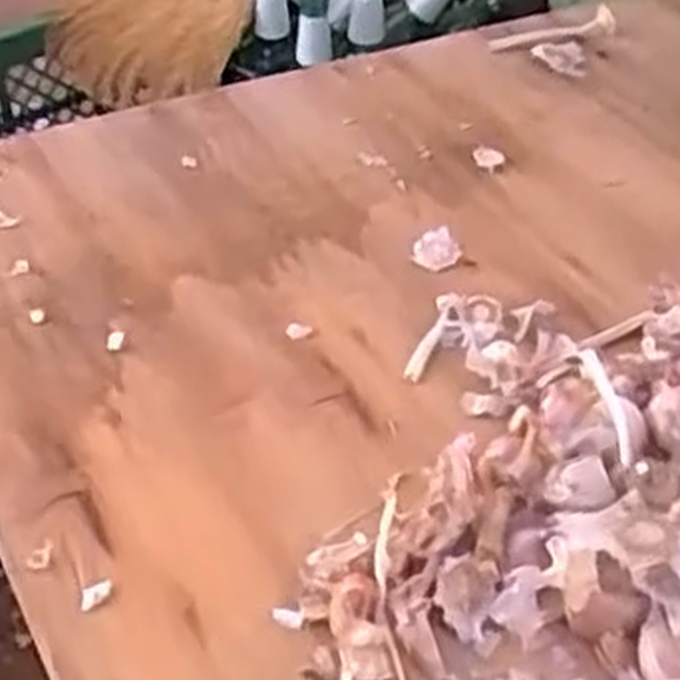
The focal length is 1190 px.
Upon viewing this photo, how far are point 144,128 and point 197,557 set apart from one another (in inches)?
11.36

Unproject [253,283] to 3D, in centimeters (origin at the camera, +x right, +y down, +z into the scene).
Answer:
(-4.0, -2.7, 55.5)

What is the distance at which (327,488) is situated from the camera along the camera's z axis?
0.46 metres

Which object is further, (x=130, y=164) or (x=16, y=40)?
(x=16, y=40)

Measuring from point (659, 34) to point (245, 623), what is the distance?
1.663ft

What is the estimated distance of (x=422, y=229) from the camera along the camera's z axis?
1.916 ft

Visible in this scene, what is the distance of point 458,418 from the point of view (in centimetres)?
48.8

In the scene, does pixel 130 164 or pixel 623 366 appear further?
pixel 130 164

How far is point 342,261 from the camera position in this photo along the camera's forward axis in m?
0.56

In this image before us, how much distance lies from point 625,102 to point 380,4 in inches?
20.50

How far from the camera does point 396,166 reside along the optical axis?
2.051ft

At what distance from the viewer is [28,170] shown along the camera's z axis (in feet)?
1.99

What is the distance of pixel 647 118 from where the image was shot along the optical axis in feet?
2.19

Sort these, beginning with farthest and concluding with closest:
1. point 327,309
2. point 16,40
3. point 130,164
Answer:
point 16,40, point 130,164, point 327,309

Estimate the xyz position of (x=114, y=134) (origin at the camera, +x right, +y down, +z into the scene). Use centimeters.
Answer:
(-12.2, -11.2, 64.3)

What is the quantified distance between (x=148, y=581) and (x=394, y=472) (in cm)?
10.2

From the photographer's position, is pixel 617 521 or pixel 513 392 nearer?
pixel 617 521

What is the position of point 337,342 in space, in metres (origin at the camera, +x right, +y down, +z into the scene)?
(-0.001, 0.001, 0.522)

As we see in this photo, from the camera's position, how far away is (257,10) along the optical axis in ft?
3.70

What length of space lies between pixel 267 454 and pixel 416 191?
0.20m

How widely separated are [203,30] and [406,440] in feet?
2.48

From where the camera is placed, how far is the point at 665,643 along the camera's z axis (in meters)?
0.39

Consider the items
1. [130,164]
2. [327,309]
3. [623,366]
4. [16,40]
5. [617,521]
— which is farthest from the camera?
[16,40]
